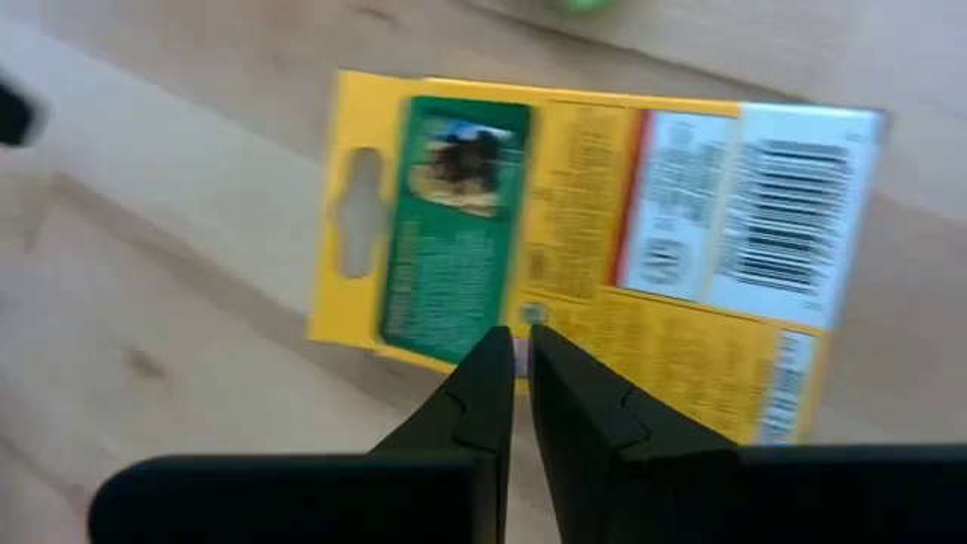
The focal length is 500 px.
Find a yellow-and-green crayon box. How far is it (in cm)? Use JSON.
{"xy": [597, 244], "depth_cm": 10.7}
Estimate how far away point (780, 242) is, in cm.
9.5
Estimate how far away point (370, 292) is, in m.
0.125
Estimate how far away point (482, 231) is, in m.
0.115
